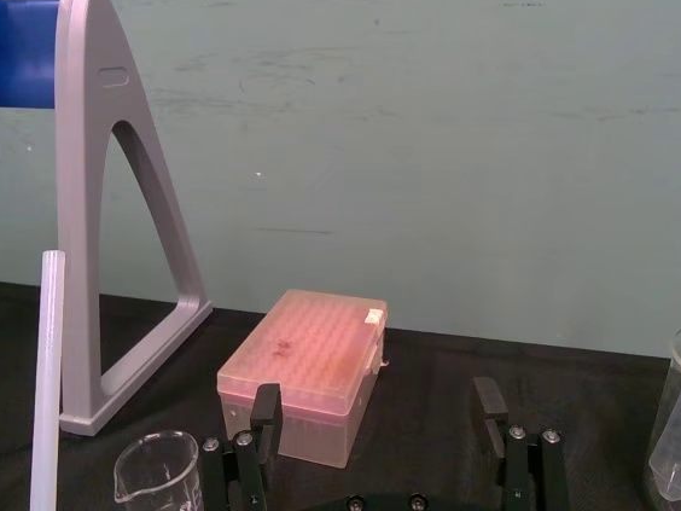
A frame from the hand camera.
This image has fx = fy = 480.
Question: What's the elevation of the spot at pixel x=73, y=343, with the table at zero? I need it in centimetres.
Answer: 6.4

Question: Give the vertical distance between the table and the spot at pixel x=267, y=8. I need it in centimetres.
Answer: 28.3

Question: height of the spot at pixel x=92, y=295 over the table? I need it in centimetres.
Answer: 9.1

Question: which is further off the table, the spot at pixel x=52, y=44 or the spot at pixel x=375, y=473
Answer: spot at pixel x=52, y=44

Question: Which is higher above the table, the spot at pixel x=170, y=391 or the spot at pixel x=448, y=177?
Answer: spot at pixel x=448, y=177

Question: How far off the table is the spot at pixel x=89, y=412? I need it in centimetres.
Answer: 1.8

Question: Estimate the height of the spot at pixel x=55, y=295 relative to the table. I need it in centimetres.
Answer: 16.4

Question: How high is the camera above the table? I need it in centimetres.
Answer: 24.0

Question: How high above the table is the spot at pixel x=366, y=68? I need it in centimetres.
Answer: 20.7

